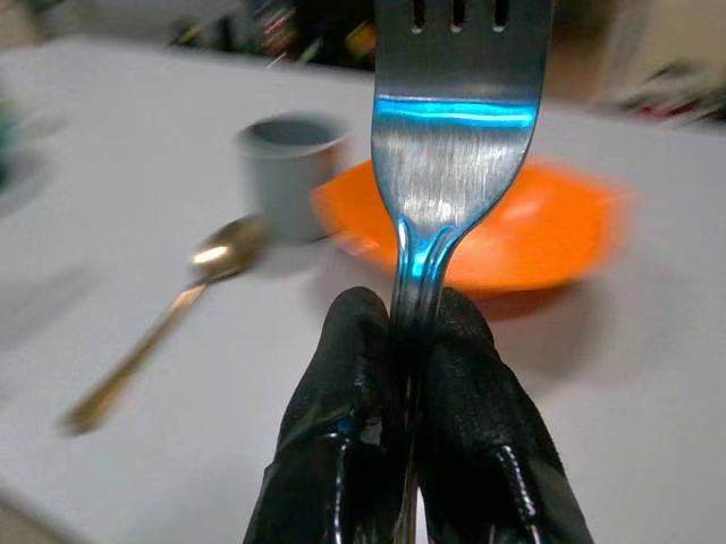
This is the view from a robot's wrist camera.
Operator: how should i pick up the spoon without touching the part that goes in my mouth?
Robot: grip it by the handle
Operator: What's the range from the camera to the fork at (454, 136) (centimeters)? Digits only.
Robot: 9.8
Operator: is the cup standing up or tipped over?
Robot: the cup is standing upright on the table.
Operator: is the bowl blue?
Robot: no, it's orange
